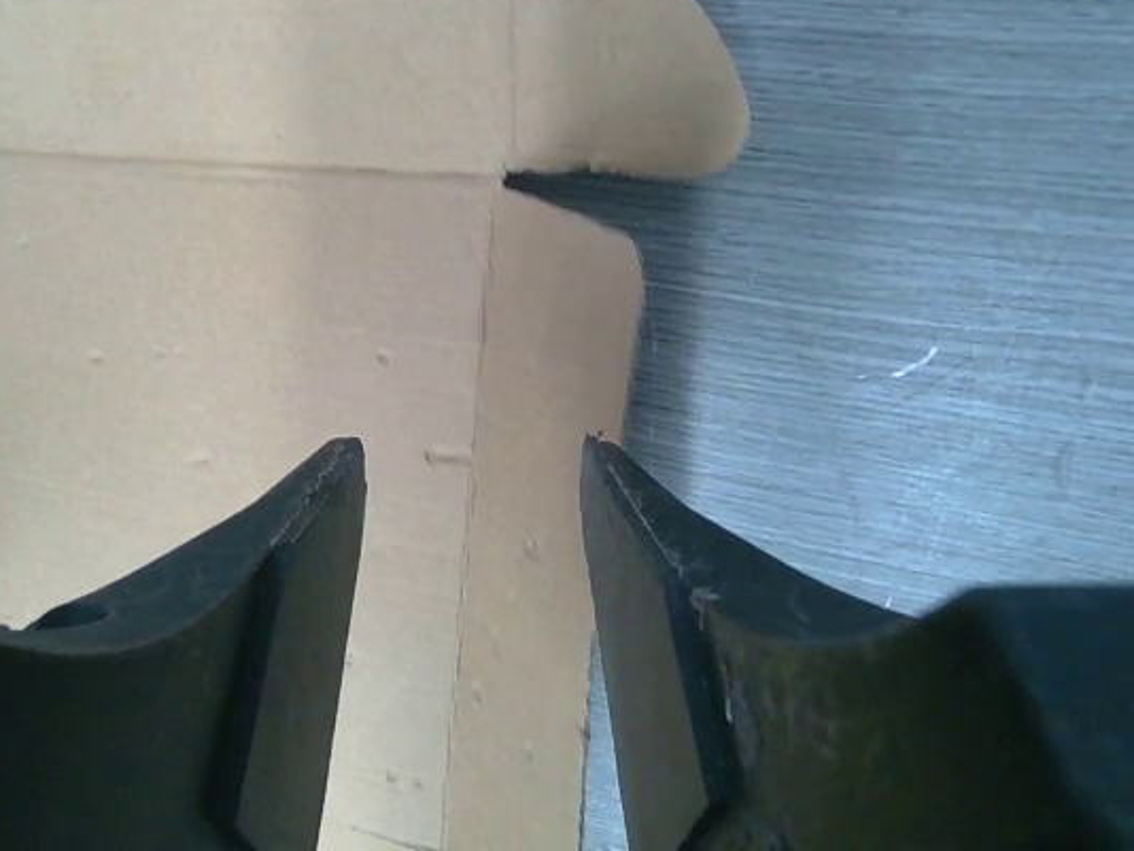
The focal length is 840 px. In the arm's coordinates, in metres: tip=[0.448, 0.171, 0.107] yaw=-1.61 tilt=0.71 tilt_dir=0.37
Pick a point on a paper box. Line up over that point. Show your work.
Paper box: pixel (164, 219)
Spot straight below the gripper: (556, 360)
Gap right in the picture ~ -0.111 m
Gap up in the picture ~ 0.034 m
Picture right, in the arm's axes = (cos(yaw), sin(yaw)) = (cos(-1.61), sin(-1.61)) = (-0.039, -0.999)
Picture up, in the arm's axes = (-sin(yaw), cos(yaw)) = (0.999, -0.039)
Move = gap right * picture right + gap up * picture up = -0.111 * (-0.039, -0.999) + 0.034 * (0.999, -0.039) = (0.038, 0.110) m
New position = tip + move = (0.448, 0.171) + (0.038, 0.110) = (0.486, 0.281) m
Length of the move = sqrt(0.038**2 + 0.110**2) = 0.116 m
Lined up already (within 0.02 m)? 0.116 >= 0.02, so no
